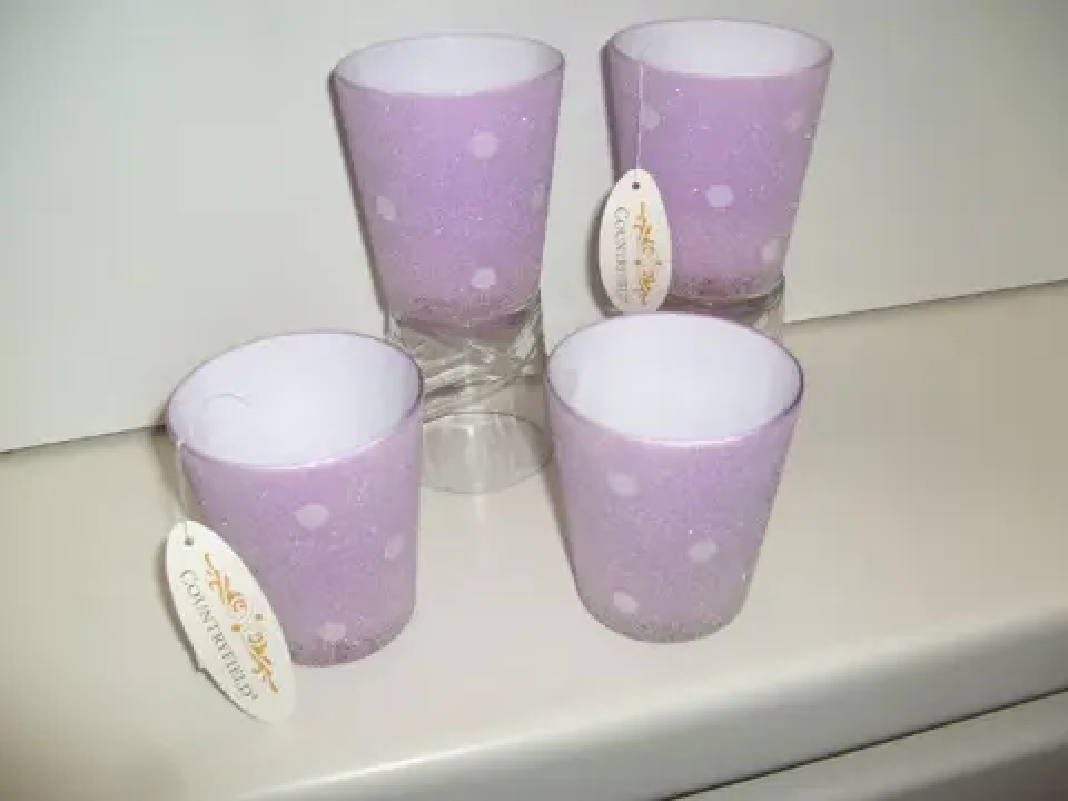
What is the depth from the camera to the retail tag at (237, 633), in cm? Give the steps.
Opposite edges: (185, 518), (272, 724)
Actual size across the view ≈ 6.1 cm
Size in the image = √((272 − 185)² + (724 − 518)²) = 224 px
Focal length ≈ 1140 px
Distance from the camera = focal length × actual size / size in the image = 1140 × 6.1 / 224 = 31.0 cm
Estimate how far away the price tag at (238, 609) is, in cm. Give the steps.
Opposite edges: (177, 521), (277, 722)
Actual size across the view ≈ 6.2 cm
Size in the image = √((277 − 177)² + (722 − 521)²) = 225 px
Distance from the camera = focal length × actual size / size in the image = 1140 × 6.2 / 225 = 31.4 cm
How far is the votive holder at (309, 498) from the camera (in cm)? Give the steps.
Opposite edges: (300, 333), (303, 665)
Actual size across the view ≈ 9.9 cm
Size in the image = √((303 − 300)² + (665 − 333)²) = 332 px
Distance from the camera = focal length × actual size / size in the image = 1140 × 9.9 / 332 = 34.0 cm
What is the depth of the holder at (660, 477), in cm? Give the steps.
Opposite edges: (674, 313), (674, 642)
Actual size across the view ≈ 9.9 cm
Size in the image = 642 − 313 = 329 px
Distance from the camera = focal length × actual size / size in the image = 1140 × 9.9 / 329 = 34.3 cm
